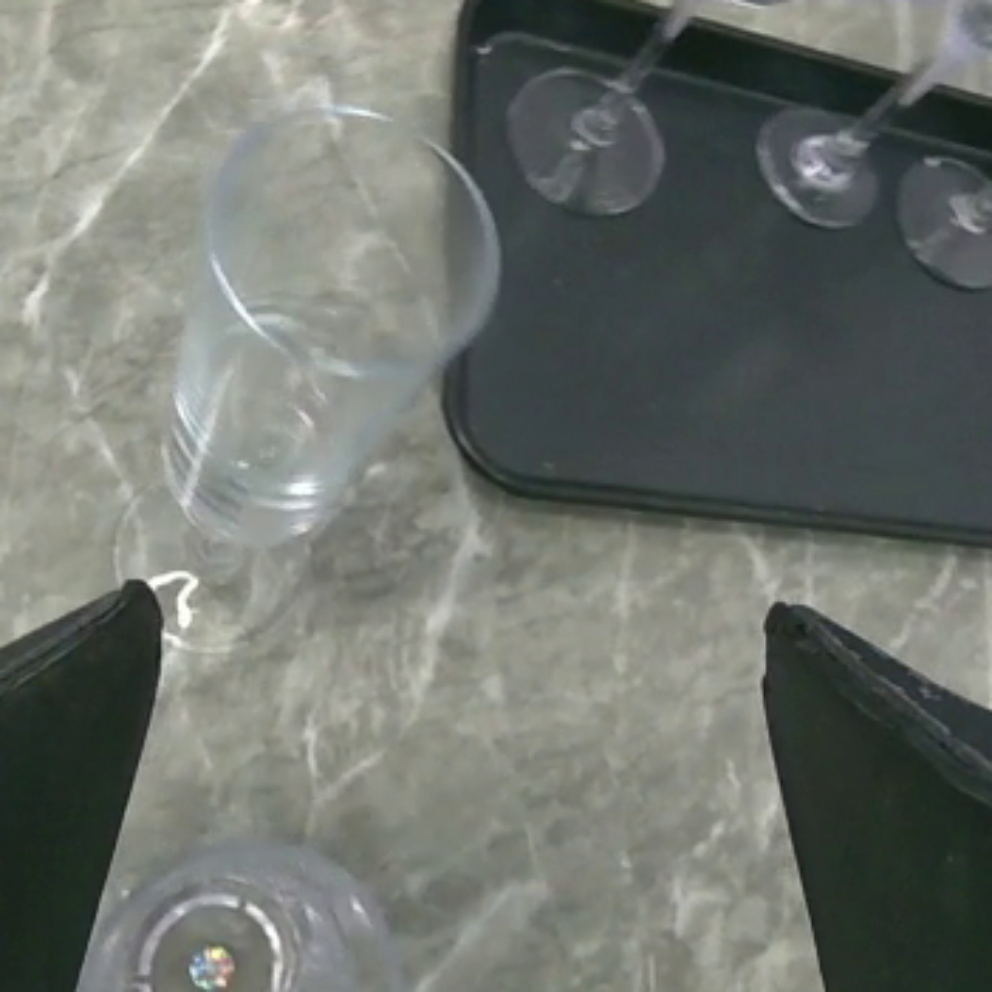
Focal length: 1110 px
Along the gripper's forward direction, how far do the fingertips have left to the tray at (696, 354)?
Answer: 27.7 cm from the fingertips.
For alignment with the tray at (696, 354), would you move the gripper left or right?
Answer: Right!
